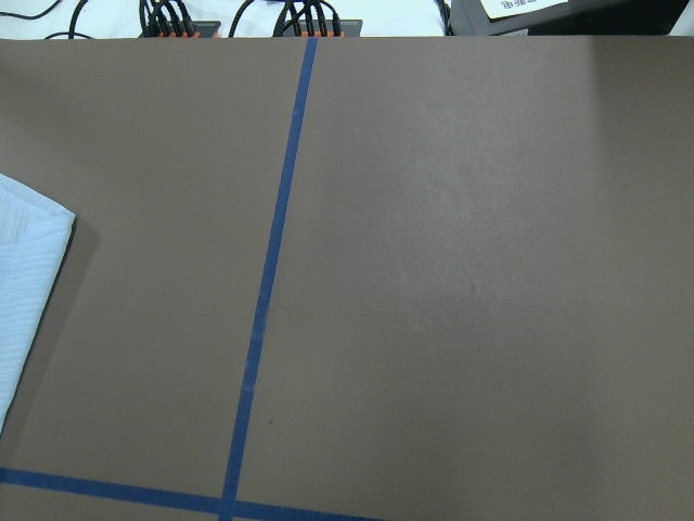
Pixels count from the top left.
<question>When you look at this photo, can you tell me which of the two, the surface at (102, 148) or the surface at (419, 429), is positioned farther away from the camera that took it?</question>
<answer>surface at (102, 148)</answer>
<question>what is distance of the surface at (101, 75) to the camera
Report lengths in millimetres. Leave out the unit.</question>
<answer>486</answer>
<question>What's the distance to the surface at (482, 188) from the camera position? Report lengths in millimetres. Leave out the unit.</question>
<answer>398</answer>
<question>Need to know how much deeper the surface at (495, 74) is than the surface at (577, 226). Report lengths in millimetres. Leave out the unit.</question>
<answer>57</answer>
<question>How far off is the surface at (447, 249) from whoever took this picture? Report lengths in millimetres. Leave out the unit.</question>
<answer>383</answer>
